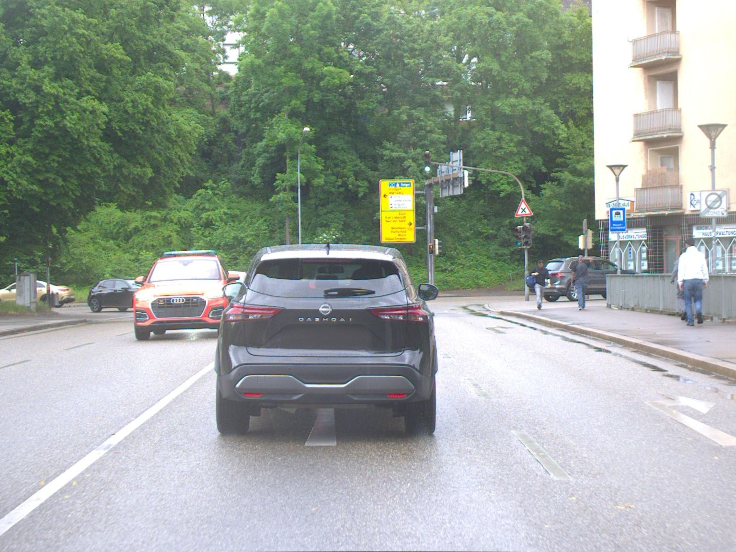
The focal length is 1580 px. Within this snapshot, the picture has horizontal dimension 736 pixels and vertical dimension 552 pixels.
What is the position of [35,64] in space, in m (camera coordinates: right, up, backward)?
(-11.28, 7.13, -53.44)

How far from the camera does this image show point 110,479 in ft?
34.6

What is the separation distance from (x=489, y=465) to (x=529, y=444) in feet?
4.04

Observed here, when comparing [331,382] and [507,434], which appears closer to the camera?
[331,382]

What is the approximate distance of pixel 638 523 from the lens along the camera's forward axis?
8799mm

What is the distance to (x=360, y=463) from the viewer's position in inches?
455

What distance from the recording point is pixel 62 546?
8022 millimetres

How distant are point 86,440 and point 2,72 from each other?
4216cm

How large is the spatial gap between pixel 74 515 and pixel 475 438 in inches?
180

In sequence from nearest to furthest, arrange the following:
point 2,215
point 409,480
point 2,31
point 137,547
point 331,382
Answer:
point 137,547 → point 409,480 → point 331,382 → point 2,31 → point 2,215

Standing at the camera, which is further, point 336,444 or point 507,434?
point 507,434

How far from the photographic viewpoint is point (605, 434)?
13323mm

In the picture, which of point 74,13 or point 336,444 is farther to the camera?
point 74,13

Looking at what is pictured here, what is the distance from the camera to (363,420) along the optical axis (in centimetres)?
1218

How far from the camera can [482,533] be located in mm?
8577

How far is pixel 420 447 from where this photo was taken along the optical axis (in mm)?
12445

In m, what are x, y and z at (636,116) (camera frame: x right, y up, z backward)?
(10.69, 6.31, -62.73)

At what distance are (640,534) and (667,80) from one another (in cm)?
5406

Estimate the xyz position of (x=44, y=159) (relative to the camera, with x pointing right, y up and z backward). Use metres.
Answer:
(-10.85, 3.87, -52.86)

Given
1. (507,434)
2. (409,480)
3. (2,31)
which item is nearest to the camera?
(409,480)

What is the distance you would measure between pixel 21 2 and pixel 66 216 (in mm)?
7818

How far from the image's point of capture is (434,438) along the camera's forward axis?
40.7 ft

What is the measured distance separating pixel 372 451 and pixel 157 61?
47411mm
